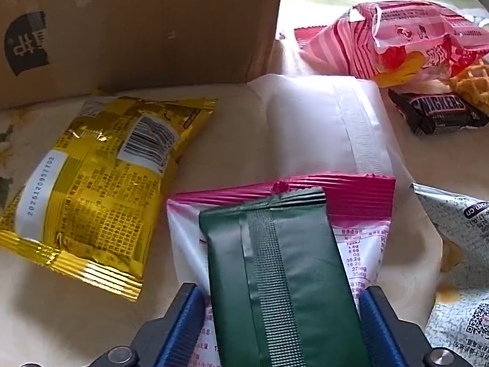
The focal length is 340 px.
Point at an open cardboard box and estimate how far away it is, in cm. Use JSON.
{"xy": [102, 16], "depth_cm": 15.2}
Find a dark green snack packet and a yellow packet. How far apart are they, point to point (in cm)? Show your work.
Dark green snack packet: at (287, 319), depth ≈ 10.6 cm
Yellow packet: at (98, 189), depth ≈ 13.3 cm
Difference in the image plane ≈ 9.5 cm
Depth difference = 13.3 − 10.6 = 2.7 cm
Total distance = √(difference in the image plane² + depth difference²) = √(9.5² + 2.7²) = 9.9 cm
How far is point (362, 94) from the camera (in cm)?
17.7
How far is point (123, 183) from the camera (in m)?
0.138
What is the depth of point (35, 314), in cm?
12.8
